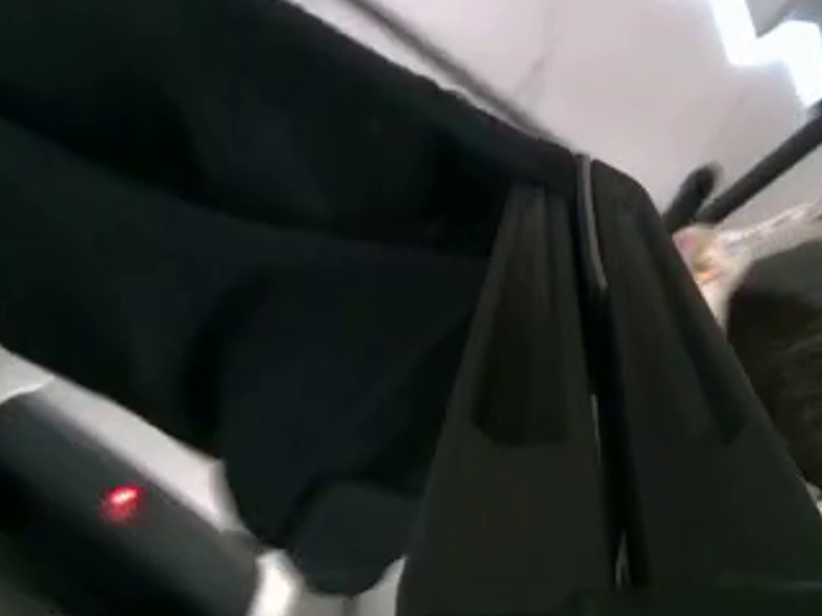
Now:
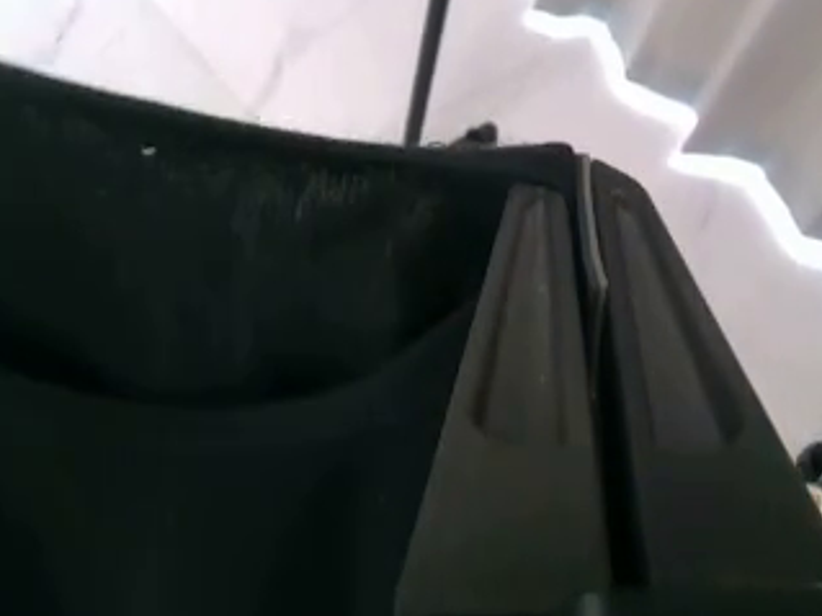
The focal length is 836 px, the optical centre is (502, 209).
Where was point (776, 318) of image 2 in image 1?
[652, 49]
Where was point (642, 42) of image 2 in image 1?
out of view
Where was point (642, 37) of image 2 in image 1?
out of view
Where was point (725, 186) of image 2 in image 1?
out of view
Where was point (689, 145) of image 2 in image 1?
out of view
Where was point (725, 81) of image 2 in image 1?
out of view
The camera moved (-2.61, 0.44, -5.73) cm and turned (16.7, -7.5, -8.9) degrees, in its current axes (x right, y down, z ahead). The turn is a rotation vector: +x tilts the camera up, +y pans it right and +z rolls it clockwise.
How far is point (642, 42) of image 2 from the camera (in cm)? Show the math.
Same point in image 1: out of view, so can't triangulate
Estimated depth ≈ 147.3 cm
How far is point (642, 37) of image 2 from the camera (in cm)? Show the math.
Same point in image 1: out of view, so can't triangulate
Estimated depth ≈ 146.8 cm
